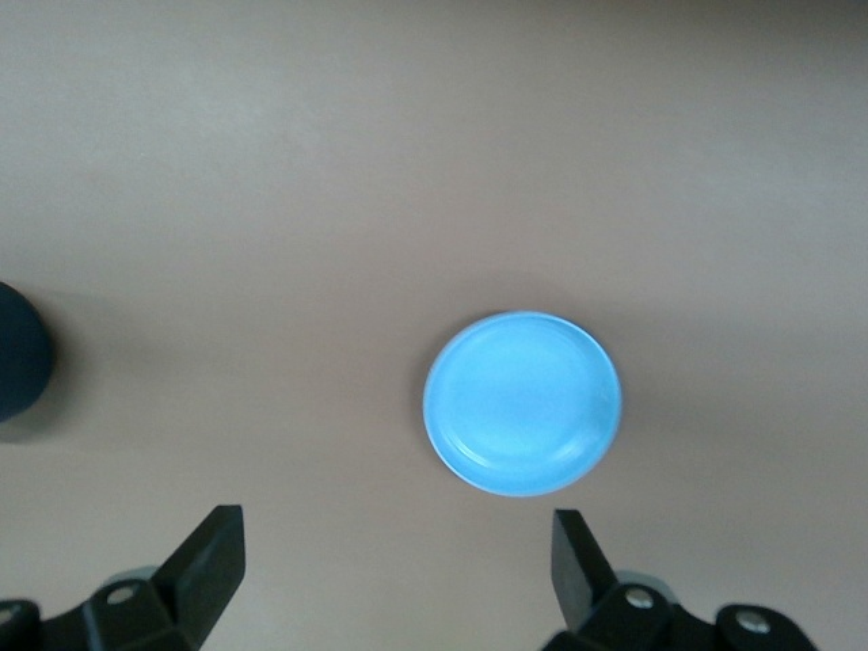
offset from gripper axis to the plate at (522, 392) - right by 10.4 cm / down by 5.3 cm
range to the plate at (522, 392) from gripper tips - 40.0 cm
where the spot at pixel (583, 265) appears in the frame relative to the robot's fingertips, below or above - above
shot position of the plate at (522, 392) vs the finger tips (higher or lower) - higher
